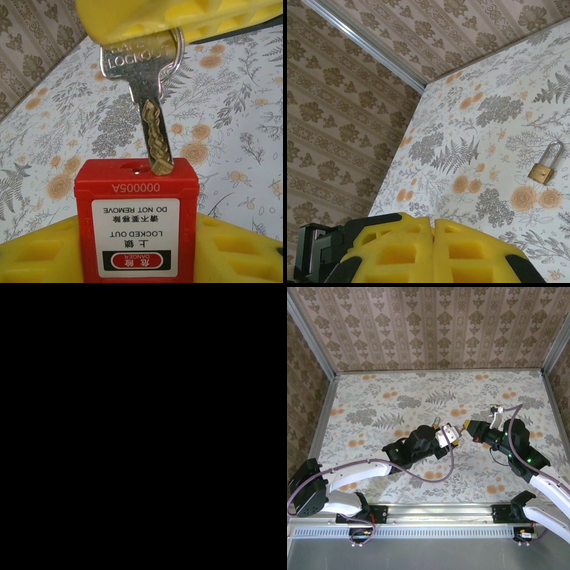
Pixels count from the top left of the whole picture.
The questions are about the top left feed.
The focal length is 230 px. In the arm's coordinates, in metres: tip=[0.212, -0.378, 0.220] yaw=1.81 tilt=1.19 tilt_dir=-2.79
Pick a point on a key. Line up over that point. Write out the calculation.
Key: at (139, 65)
Spot straight below the gripper: (136, 225)
Error right in the picture ≈ 0.017 m
Error up in the picture ≈ 0.026 m
Picture right, in the arm's axes = (cos(yaw), sin(yaw)) = (cos(1.81), sin(1.81)) = (-0.237, 0.972)
Picture up, in the arm's axes = (-sin(yaw), cos(yaw)) = (-0.972, -0.237)
Move = error right × picture right + error up × picture up = 0.017 × (-0.237, 0.972) + 0.026 × (-0.972, -0.237) = (-0.029, 0.010) m
New position = tip + move = (0.212, -0.378) + (-0.029, 0.010) = (0.183, -0.368) m
Length of the move = √((-0.029)² + 0.010²) = 0.031 m
Lined up before moving (within 0.02 m)? 0.031 ≥ 0.02, so no
